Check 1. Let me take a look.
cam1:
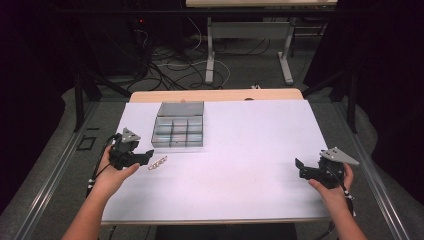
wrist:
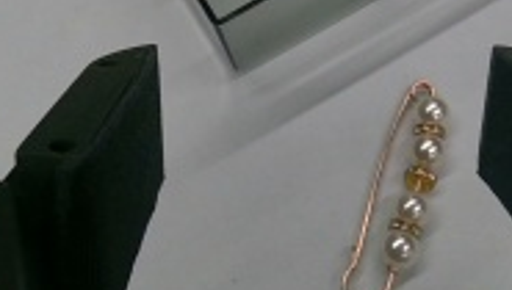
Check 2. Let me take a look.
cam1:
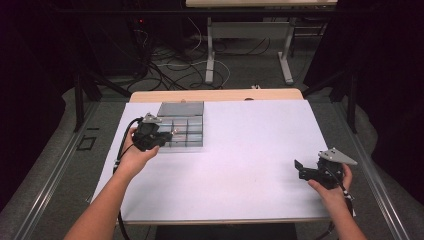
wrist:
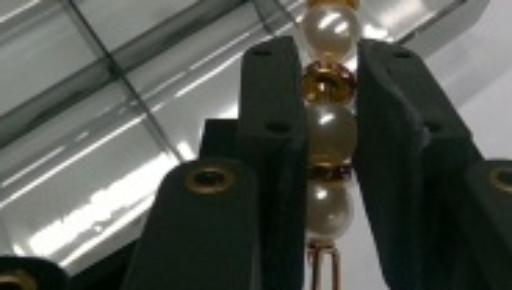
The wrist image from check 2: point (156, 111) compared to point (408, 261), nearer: Point (408, 261)
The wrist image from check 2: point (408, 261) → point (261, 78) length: 1.4 inches
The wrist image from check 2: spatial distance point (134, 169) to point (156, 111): 0.9 inches
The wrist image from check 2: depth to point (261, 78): 3.7 inches
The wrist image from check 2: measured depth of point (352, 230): 8.1 inches
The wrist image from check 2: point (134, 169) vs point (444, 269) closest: Point (444, 269)
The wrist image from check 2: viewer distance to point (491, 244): 2.7 inches
